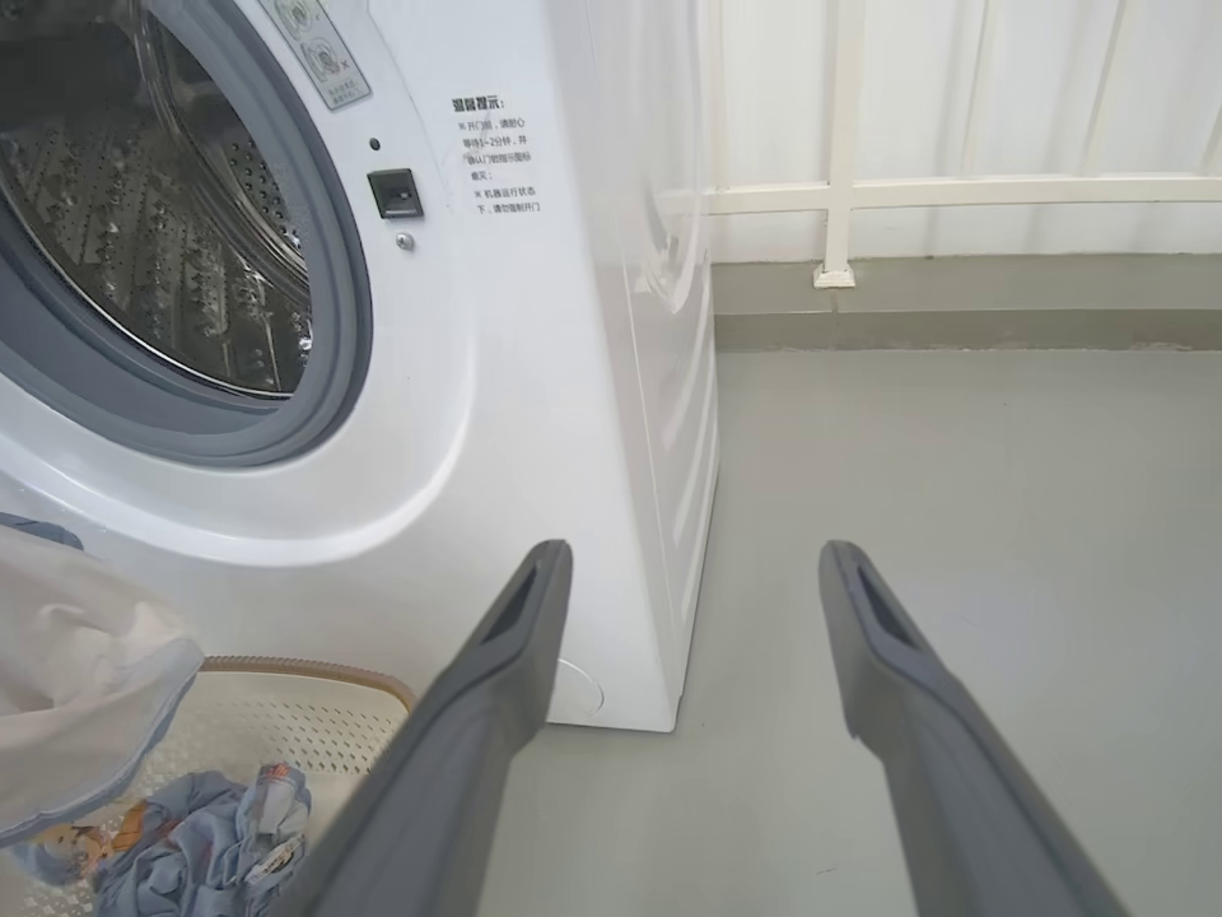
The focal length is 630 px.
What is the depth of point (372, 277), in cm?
31.4
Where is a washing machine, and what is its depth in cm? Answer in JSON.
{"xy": [390, 291], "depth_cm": 31.6}
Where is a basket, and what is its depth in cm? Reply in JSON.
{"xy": [311, 715], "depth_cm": 48.6}
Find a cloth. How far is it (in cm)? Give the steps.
Pixel: (203, 861)
Edges: (112, 839), (302, 839)
Size in the image = 302 − 112 = 190 px
Actual size ≈ 12.9 cm
Distance from the camera = focal length × actual size / size in the image = 630 × 12.9 / 190 = 42.8 cm
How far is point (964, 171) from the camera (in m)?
0.985
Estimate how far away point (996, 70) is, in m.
0.918
